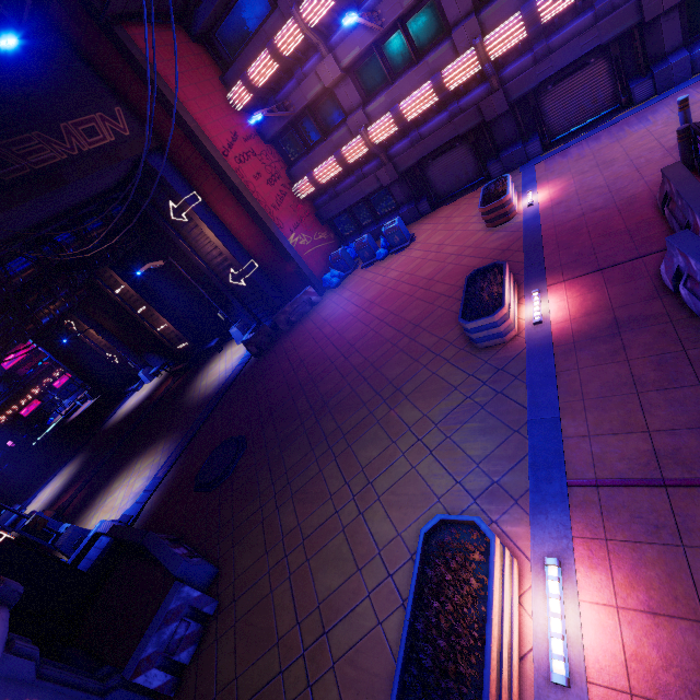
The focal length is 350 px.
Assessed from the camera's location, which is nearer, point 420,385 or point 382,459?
point 382,459

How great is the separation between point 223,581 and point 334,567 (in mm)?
2985

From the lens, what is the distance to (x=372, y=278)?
15453 mm

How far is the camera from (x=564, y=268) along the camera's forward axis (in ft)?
27.3

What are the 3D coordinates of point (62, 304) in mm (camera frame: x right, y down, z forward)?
(-18406, -2910, 22438)

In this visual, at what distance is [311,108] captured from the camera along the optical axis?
1627 cm

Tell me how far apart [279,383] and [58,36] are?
608 inches

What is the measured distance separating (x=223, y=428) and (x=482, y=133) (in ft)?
52.7

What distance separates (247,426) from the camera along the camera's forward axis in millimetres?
12172

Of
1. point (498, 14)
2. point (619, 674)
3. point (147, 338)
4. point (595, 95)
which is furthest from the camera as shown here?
point (147, 338)

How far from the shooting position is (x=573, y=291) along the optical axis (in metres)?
7.61

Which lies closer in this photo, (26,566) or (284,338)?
(26,566)

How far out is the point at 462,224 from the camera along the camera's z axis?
1388 centimetres

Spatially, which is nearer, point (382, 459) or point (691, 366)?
point (691, 366)

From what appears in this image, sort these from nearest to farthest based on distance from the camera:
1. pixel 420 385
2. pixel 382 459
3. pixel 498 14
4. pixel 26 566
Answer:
pixel 382 459
pixel 420 385
pixel 26 566
pixel 498 14

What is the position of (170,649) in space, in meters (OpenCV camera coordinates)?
(-3.30, 5.48, 6.41)

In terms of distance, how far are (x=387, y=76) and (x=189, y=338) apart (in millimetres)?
18562

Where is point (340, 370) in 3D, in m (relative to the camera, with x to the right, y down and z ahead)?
(-0.30, 0.64, 11.16)

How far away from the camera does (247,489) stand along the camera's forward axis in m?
9.42

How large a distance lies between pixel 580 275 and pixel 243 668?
33.0 feet

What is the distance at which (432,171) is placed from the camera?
650 inches

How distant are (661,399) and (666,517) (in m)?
1.74

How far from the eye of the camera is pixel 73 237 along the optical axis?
49.6 feet
